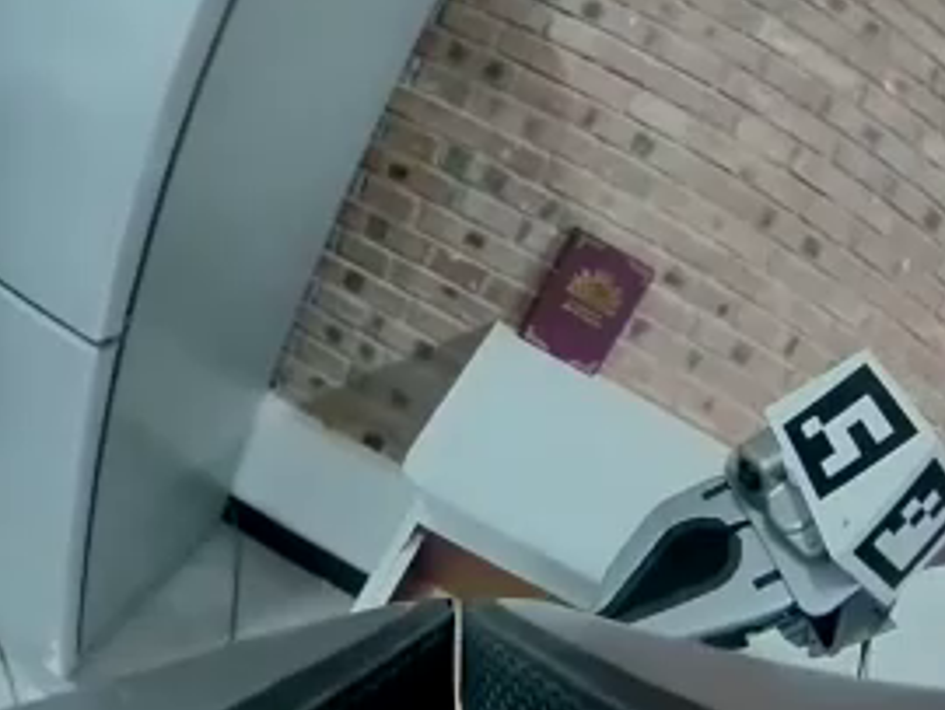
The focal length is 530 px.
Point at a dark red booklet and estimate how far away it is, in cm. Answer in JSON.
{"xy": [593, 288], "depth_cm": 91.2}
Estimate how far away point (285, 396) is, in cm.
114.8
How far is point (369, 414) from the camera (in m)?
1.121
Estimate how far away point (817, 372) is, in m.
0.911
